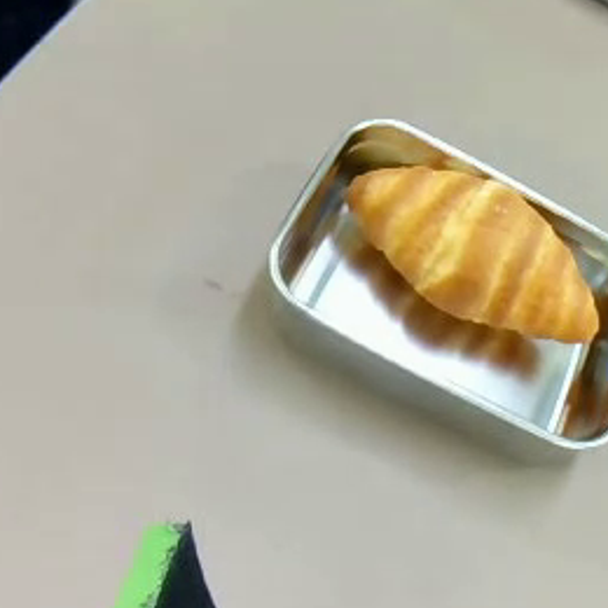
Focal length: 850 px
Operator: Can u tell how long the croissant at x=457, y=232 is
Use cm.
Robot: 11.9 centimetres
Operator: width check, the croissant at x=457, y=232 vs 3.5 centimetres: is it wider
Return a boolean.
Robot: True
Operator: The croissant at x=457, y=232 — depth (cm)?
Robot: 42.2 centimetres
